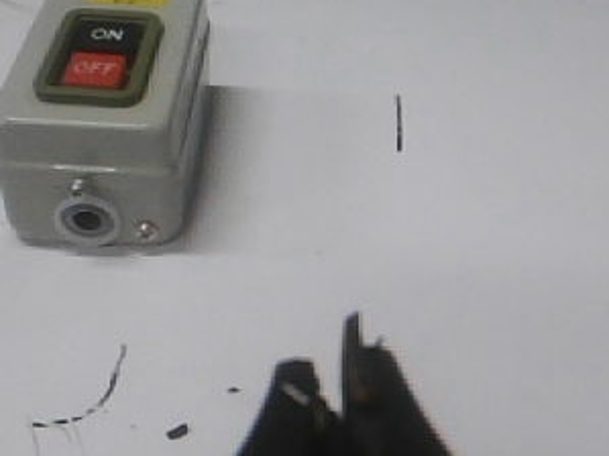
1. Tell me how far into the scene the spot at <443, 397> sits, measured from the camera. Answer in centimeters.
29.1 centimeters
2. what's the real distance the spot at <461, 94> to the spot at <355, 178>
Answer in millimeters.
72 millimeters
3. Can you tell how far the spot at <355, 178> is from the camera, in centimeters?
36.5 centimeters
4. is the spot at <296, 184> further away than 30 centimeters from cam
yes
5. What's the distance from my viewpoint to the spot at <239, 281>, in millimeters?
323 millimeters
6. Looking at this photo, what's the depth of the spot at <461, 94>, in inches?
16.0 inches
